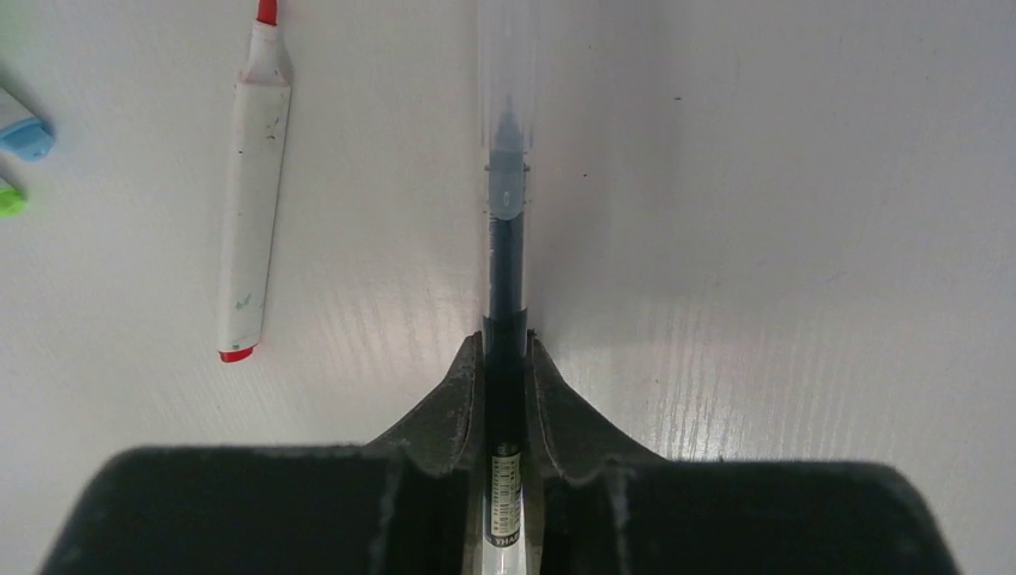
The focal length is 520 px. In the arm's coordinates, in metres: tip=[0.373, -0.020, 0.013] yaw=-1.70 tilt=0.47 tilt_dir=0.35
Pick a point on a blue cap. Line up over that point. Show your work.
Blue cap: pixel (26, 140)
Spot straight below the gripper: (507, 343)
Gap right in the picture ≈ -0.139 m
Gap up in the picture ≈ 0.053 m
Picture right, in the arm's axes = (cos(yaw), sin(yaw)) = (cos(-1.70), sin(-1.70)) = (-0.129, -0.992)
Picture up, in the arm's axes = (-sin(yaw), cos(yaw)) = (0.992, -0.129)
Move = gap right × picture right + gap up × picture up = -0.139 × (-0.129, -0.992) + 0.053 × (0.992, -0.129) = (0.071, 0.131) m
Goal = tip + move = (0.373, -0.020) + (0.071, 0.131) = (0.444, 0.111) m
Length of the move = √(0.071² + 0.131²) = 0.149 m
Lined up already (within 0.02 m)? 0.149 ≥ 0.02, so no
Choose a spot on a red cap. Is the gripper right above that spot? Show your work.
Red cap: pixel (230, 356)
Spot straight below the gripper: (507, 343)
Gap right in the picture ≈ -0.089 m
Gap up in the picture ≈ -0.013 m
Picture right, in the arm's axes = (cos(yaw), sin(yaw)) = (cos(-1.70), sin(-1.70)) = (-0.129, -0.992)
Picture up, in the arm's axes = (-sin(yaw), cos(yaw)) = (0.992, -0.129)
Move = gap right × picture right + gap up × picture up = -0.089 × (-0.129, -0.992) + (-0.013) × (0.992, -0.129) = (-0.001, 0.090) m
Goal = tip + move = (0.373, -0.020) + (-0.001, 0.090) = (0.372, 0.070) m
Length of the move = √((-0.001)² + 0.090²) = 0.090 m
Lined up (within 0.02 m)? 0.090 ≥ 0.02, so no
